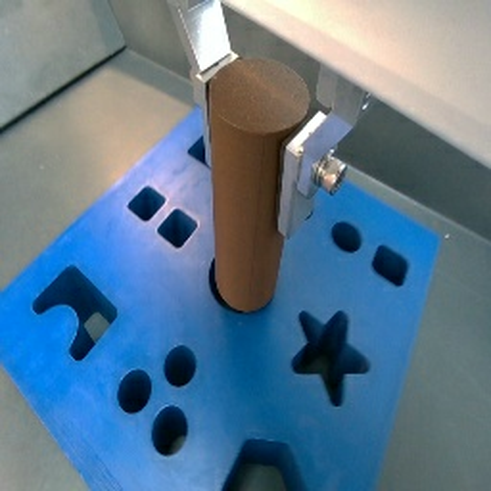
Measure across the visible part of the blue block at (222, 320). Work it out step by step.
Physical span ≈ 24.6 cm
Edge pixels: (27, 268), (405, 369)
Span in pixels = sqrt((405 - 27)^2 + (369 - 268)^2) = 391 px
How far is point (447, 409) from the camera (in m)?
0.212
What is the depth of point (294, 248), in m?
0.213
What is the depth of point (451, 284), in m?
0.262
